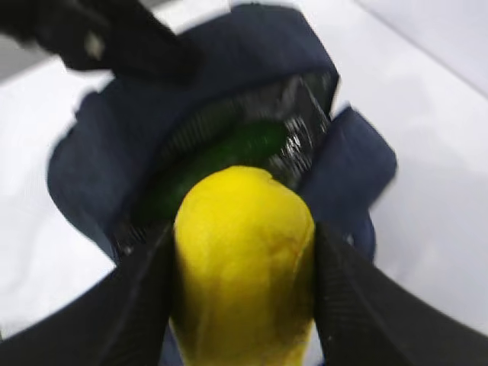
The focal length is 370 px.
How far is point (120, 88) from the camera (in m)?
0.24
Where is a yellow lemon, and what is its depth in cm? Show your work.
Position in the image: (245, 230)
Endpoints: (177, 265), (312, 268)
Apparent size = sqrt((312 - 177)^2 + (268 - 265)^2) = 135 px
Actual size ≈ 3.8 cm
Depth = focal length * actual size / apparent size = 370 * 3.8 / 135 = 10.4 cm
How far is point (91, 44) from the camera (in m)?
0.21
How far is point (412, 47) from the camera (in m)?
0.52
